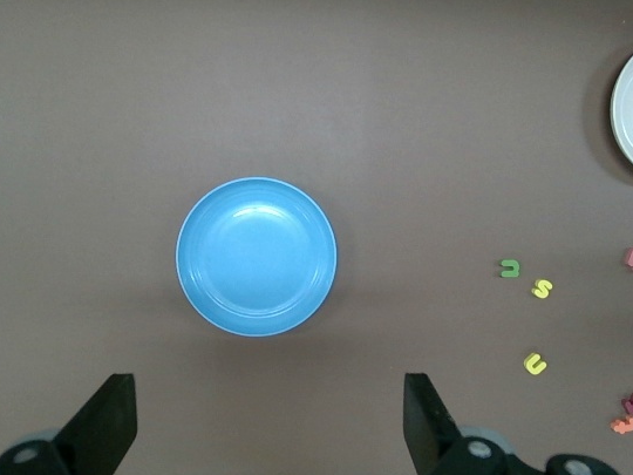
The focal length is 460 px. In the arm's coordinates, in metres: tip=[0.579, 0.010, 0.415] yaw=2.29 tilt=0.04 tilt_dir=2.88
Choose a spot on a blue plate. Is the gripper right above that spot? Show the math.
Blue plate: pixel (256, 245)
Where the gripper would land: (280, 239)
Offset right in the picture ≈ -0.031 m
Offset up in the picture ≈ -0.008 m
Picture right, in the arm's axes = (cos(yaw), sin(yaw)) = (cos(2.29), sin(2.29)) = (-0.659, 0.752)
Picture up, in the arm's axes = (-sin(yaw), cos(yaw)) = (-0.752, -0.659)
Move = offset right * picture right + offset up * picture up = -0.031 * (-0.659, 0.752) + (-0.008) * (-0.752, -0.659) = (0.026, -0.018) m
Target = tip + move = (0.579, 0.010) + (0.026, -0.018) = (0.605, -0.008) m
Length of the move = sqrt(0.026^2 + (-0.018)^2) = 0.032 m
Lined up (within 0.02 m)? 0.032 >= 0.02, so no
